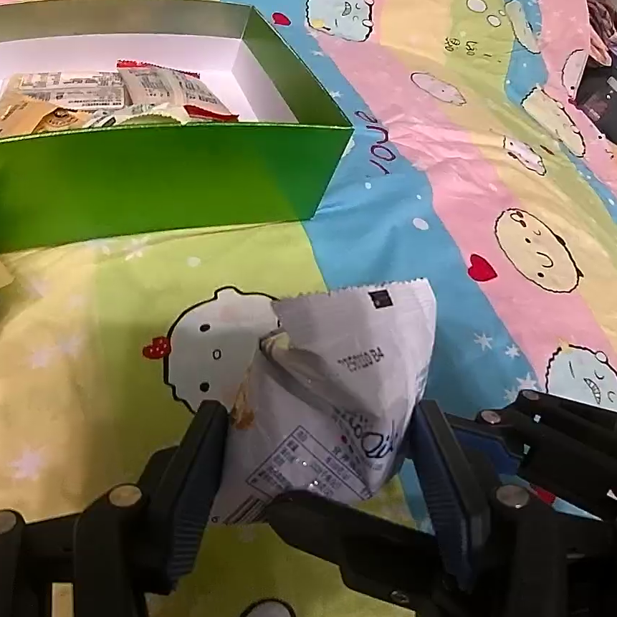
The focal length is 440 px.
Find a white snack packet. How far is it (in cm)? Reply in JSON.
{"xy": [332, 388], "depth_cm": 9.5}
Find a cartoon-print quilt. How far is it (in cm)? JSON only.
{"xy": [472, 180], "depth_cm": 37.8}
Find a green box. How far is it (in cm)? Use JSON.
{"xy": [38, 190], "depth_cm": 16.4}
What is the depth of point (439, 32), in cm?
57.2
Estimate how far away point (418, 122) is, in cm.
41.4
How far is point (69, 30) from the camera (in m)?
0.25
